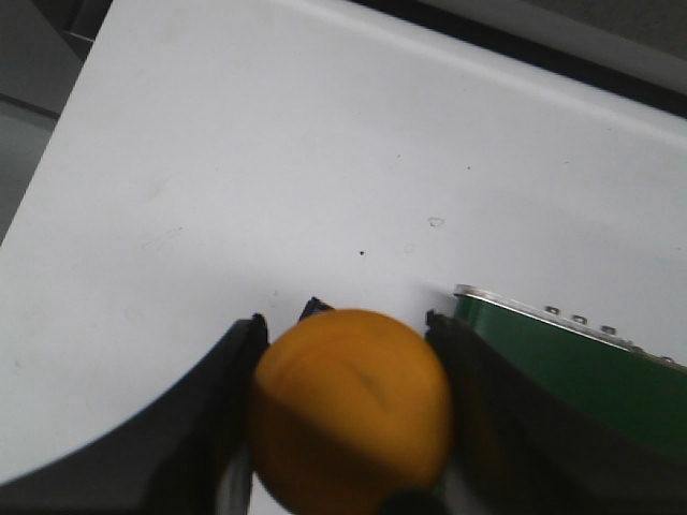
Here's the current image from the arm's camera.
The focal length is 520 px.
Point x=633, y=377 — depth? It's about 0.241 meters away.
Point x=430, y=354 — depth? It's about 0.104 meters away.
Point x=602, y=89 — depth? It's about 0.341 meters away.
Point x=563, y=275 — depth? It's about 0.317 meters away.
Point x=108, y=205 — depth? It's about 0.307 meters away.
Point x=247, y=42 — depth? It's about 0.329 meters away.
